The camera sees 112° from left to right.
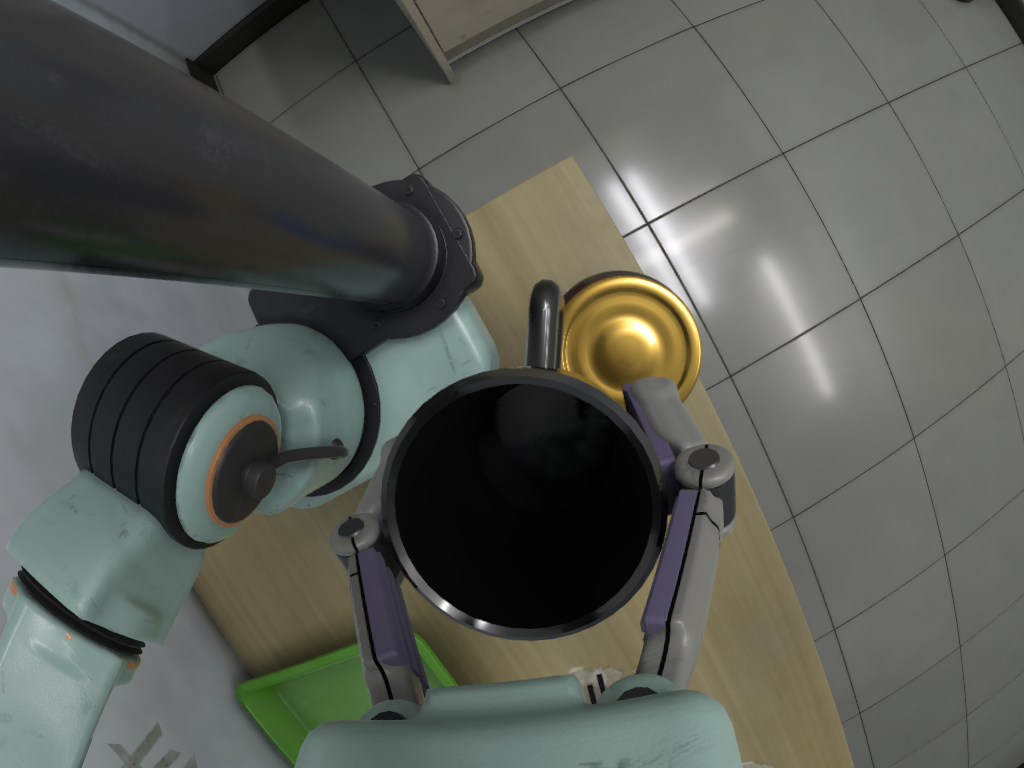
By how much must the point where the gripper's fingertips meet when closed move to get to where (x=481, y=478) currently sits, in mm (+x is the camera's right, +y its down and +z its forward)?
(-14, 12, 36)

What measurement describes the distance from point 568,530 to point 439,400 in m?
0.072

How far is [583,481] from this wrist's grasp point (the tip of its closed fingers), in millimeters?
43

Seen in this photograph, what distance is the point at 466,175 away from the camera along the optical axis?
3.923 feet

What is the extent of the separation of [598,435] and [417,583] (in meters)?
0.080

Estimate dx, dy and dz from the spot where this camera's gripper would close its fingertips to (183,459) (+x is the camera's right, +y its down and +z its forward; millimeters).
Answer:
(-120, 9, 31)

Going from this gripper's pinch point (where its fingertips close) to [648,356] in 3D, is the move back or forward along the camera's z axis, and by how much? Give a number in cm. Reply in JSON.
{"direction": "forward", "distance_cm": 6.2}

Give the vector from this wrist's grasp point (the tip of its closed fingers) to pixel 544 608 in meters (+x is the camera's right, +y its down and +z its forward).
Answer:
(0.003, 0.031, -0.020)

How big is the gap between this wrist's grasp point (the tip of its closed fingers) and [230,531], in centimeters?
14.7

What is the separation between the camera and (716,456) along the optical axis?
0.308 feet

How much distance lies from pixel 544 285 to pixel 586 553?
0.222ft

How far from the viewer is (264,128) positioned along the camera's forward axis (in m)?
0.117

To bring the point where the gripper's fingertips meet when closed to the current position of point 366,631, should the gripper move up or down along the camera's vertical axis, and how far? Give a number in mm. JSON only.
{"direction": "down", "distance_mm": 24}

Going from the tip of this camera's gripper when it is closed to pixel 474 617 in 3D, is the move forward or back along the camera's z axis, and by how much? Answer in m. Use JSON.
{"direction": "back", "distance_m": 0.026}

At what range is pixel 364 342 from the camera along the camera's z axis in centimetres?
28.1

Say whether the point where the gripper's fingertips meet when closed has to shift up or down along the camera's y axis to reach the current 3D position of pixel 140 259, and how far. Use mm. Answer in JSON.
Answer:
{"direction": "up", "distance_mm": 45}

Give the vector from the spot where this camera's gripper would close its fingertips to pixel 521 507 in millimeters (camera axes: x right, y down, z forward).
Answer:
(-1, 22, 40)

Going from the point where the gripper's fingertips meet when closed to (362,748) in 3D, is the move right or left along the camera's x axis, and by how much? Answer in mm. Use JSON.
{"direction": "left", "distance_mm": 22}

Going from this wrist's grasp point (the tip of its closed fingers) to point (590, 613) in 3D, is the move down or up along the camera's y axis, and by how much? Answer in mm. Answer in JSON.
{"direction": "down", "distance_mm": 28}

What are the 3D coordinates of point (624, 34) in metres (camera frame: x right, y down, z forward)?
(0.284, -0.881, 1.103)
